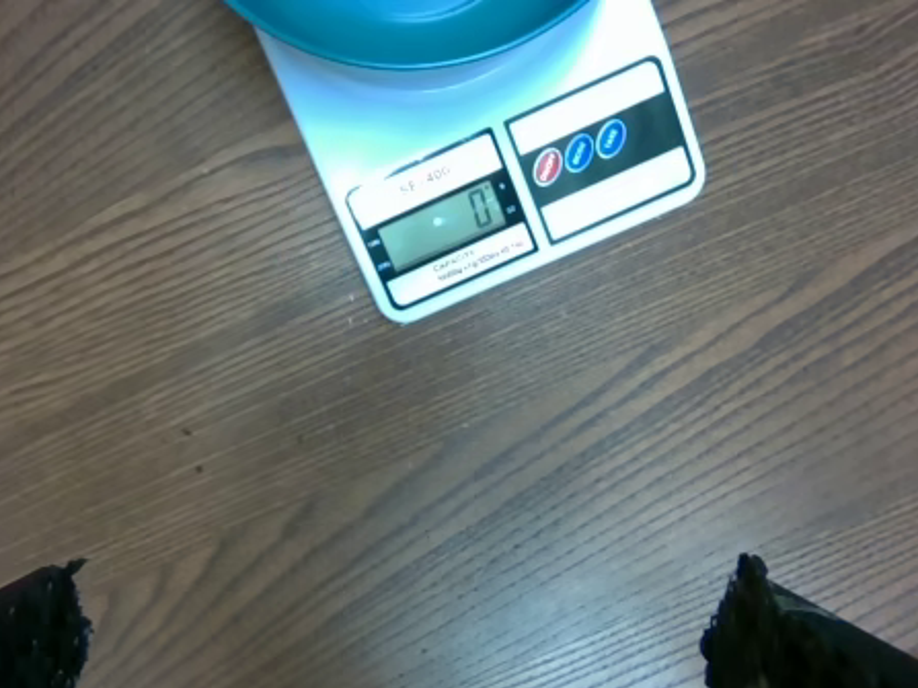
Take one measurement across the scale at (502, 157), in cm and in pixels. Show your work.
Real size ≈ 15.2 cm
Edges: (323, 183), (663, 37)
Apparent size = √((663 − 323)² + (183 − 37)²) = 370 px
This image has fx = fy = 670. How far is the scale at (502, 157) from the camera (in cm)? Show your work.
Depth = focal length × real size / apparent size = 670 × 15.2 / 370 = 27.5 cm
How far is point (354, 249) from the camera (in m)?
0.29
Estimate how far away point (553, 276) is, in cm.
30.5
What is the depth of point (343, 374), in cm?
31.4
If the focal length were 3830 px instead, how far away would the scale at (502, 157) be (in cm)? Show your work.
Depth = focal length × real size / apparent size = 3830 × 15.2 / 370 = 157.3 cm
